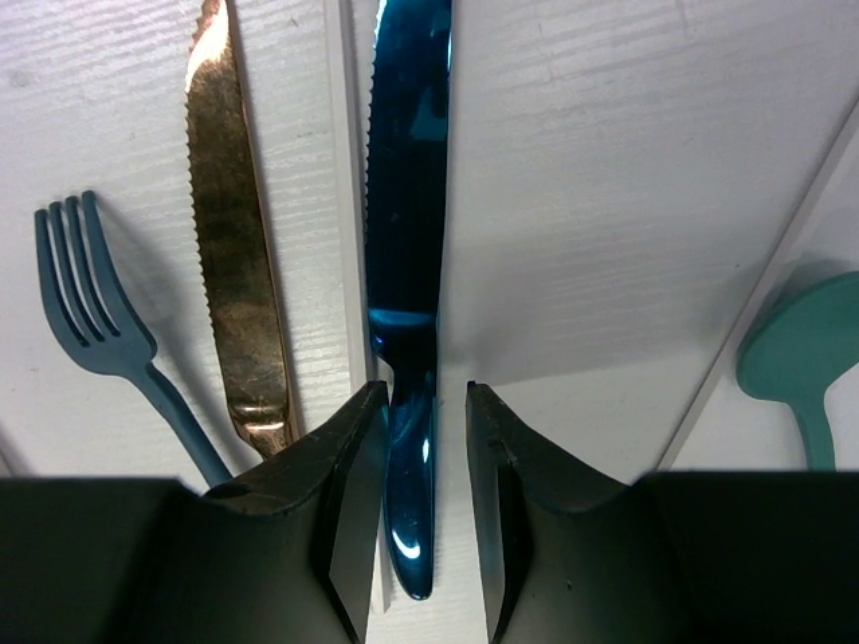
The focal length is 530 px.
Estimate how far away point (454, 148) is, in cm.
12.7
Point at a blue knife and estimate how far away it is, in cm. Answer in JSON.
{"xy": [407, 154], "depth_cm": 12.6}
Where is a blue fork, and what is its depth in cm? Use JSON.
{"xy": [97, 328], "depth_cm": 13.6}
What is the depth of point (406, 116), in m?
0.123
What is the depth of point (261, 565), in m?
0.052
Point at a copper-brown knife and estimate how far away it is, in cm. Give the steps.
Position in the image: (224, 184)
Edge pixels: (197, 234), (264, 224)
Apparent size = sqrt((264 - 197)^2 + (234 - 224)^2) = 68 px
True size: about 1.8 cm
Depth = focal length * true size / apparent size = 530 * 1.8 / 68 = 14.0 cm
